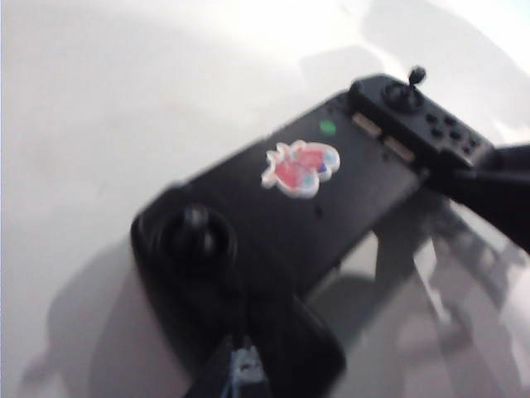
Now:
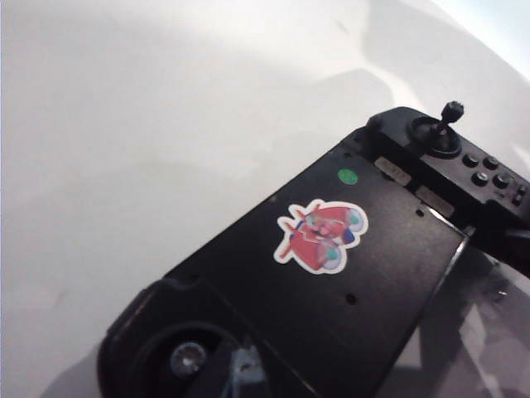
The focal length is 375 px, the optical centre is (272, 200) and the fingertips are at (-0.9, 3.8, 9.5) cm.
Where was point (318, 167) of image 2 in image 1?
[304, 117]
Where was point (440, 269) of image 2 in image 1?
[391, 196]
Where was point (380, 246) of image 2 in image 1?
[347, 178]
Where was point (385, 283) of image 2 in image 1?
[347, 203]
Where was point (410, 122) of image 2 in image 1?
[384, 85]
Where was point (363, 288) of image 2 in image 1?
[329, 205]
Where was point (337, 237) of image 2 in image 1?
[313, 167]
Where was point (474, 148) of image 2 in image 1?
[438, 108]
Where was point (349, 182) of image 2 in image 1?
[328, 130]
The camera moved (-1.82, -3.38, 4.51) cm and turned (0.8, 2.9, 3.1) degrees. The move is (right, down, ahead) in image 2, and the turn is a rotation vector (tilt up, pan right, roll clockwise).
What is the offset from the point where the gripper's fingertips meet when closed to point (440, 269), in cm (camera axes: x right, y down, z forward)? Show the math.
Same point in image 1: (391, 196)
Lens distortion: small
Corrected for the turn = (391, 196) rotated by (-0.8, -2.9, -3.1) degrees = (370, 195)
Shift in y = 195 - 269 = -74 px
Pixels from centre = 195 - 200 = -5 px
Depth = (focal length * move down - pixels from centre * move ahead) / shift = (375 * (-3.38) - (-5) * 4.51) / (-74) = (-1267.5 - (-22.55)) / (-74) = -1244.95 / (-74) = 16.8 cm
Right of the camera = (x - centre x) * depth / focal length = (440 - 272) * 16.8 / 375 = 7.5 cm
Down from the camera = (y - centre y) * depth / focal length = (269 - 200) * 16.8 / 375 = 3.1 cm
Offset = (right, down, depth) - fingertips = (7.5, 3.1, 16.8) - (-0.9, 3.8, 9.5) = (8.4, -0.7, 7.3) cm
Between the fingers? no
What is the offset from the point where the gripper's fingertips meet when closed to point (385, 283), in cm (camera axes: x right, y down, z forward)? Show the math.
Same point in image 1: (347, 203)
Lens distortion: small
Corrected for the turn = (347, 203) rotated by (-0.8, -2.9, -3.1) degrees = (328, 205)
Shift in y = 205 - 283 = -78 px
Pixels from centre = 205 - 200 = 5 px
Depth = (focal length * move down - pixels from centre * move ahead) / shift = (375 * (-3.38) - 5 * 4.51) / (-78) = (-1267.5 - 22.55) / (-78) = -1290.05 / (-78) = 16.5 cm
Right of the camera = (x - centre x) * depth / focal length = (385 - 272) * 16.5 / 375 = 5.0 cm
Down from the camera = (y - centre y) * depth / focal length = (283 - 200) * 16.5 / 375 = 3.7 cm
Offset = (right, down, depth) - fingertips = (5.0, 3.7, 16.5) - (-0.9, 3.8, 9.5) = (5.9, -0.1, 7.0) cm
Between the fingers? no
